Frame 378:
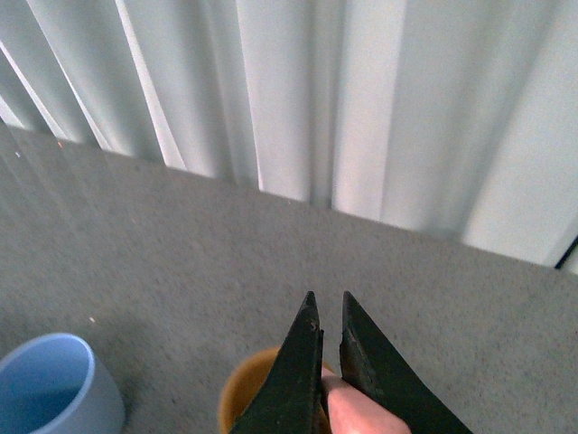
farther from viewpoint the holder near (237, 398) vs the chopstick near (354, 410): holder
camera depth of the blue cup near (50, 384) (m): 0.312
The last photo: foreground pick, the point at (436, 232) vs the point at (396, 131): point at (396, 131)
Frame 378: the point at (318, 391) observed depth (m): 0.075
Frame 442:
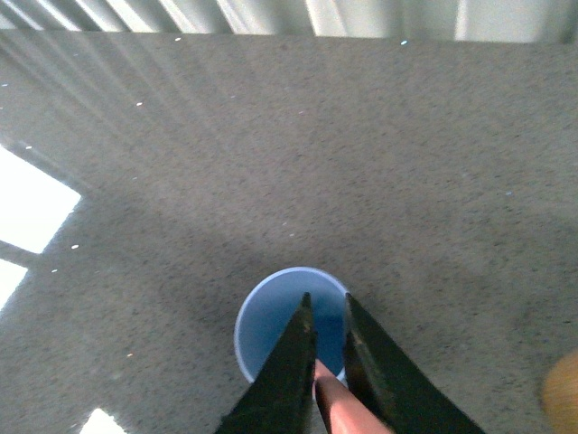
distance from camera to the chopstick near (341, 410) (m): 0.070
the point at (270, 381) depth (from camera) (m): 0.066
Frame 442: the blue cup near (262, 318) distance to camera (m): 0.250
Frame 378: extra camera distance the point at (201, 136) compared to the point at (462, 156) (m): 0.128
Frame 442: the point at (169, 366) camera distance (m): 0.346
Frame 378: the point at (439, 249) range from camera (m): 0.491
